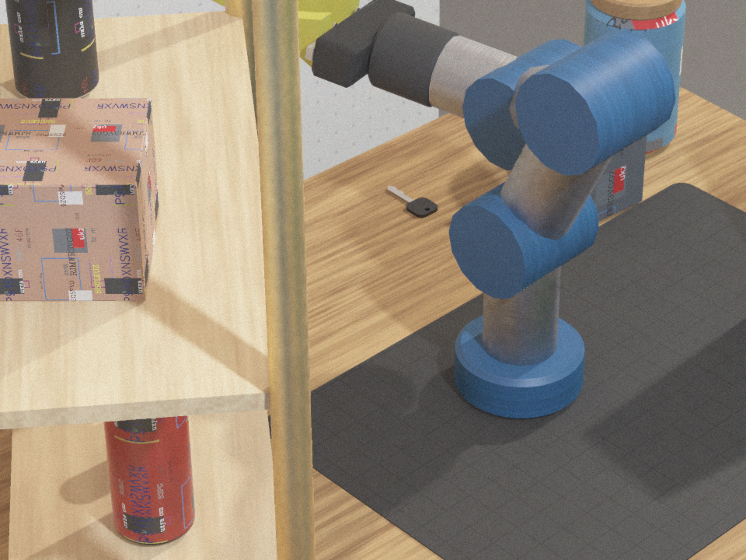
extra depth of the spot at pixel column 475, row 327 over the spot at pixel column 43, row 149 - 1.2 feet.
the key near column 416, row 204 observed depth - 6.0 feet.
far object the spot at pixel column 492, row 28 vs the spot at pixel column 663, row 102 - The spot at pixel column 492, row 28.
